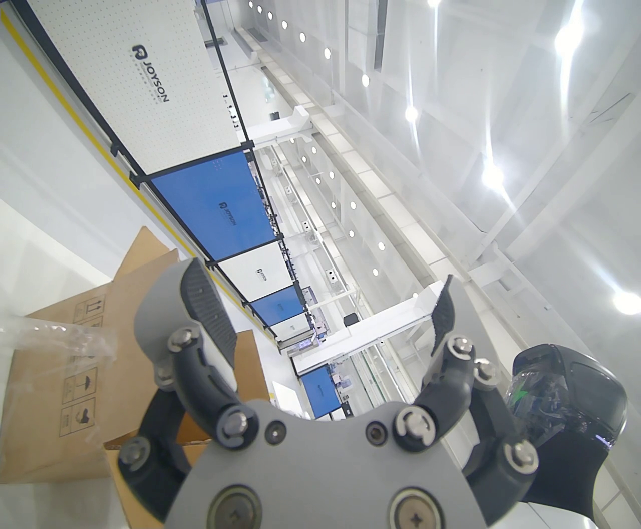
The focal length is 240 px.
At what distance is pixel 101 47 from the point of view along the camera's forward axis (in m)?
1.420

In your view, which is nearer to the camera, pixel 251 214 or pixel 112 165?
pixel 112 165

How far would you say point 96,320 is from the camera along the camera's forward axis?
0.317 metres

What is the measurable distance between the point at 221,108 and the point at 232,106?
106 mm

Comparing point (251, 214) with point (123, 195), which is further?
point (251, 214)

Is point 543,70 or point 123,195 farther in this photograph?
point 543,70

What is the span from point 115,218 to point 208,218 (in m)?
1.110

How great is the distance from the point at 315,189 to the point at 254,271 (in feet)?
17.841

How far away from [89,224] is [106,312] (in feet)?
5.366

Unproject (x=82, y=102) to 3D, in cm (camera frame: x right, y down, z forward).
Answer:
(-179.6, -119.1, 159.0)

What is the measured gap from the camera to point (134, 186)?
212.4cm

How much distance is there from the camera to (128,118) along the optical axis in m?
1.799

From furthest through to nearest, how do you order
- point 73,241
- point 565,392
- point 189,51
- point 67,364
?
point 189,51
point 73,241
point 565,392
point 67,364

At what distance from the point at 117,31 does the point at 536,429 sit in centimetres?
271.5

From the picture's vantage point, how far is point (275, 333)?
5.991 meters

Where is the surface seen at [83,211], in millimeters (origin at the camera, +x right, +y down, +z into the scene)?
(-1521, -336, 1404)

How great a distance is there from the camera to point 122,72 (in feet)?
5.170

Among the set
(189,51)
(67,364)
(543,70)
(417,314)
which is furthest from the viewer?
(417,314)

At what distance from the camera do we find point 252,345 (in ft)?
2.036

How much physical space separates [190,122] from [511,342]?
637.1cm

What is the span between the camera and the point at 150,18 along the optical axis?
1.422 m

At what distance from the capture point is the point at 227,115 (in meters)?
2.095

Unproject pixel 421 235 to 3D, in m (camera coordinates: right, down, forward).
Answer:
(2.414, -0.755, 6.071)
